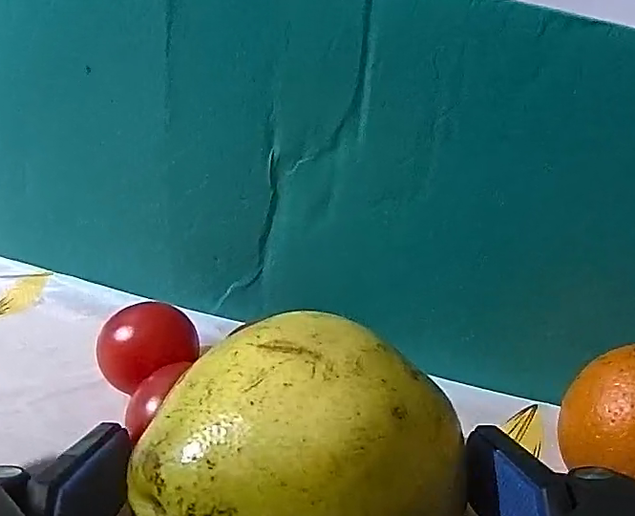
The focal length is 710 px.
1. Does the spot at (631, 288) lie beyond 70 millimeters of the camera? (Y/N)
Y.
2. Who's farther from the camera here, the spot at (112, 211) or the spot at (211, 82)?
The spot at (112, 211).
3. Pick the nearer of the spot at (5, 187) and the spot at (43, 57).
The spot at (43, 57).
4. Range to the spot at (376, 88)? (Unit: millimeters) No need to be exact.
157 millimeters.
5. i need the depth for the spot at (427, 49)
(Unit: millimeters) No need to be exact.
150 millimeters.
